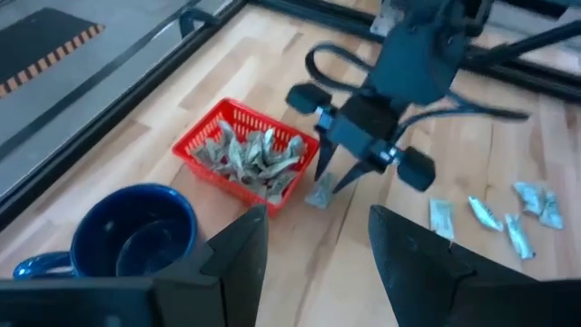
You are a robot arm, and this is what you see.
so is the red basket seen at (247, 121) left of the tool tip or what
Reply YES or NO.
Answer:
YES
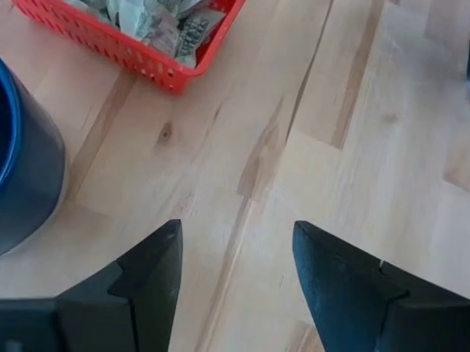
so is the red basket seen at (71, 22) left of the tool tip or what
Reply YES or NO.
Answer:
YES
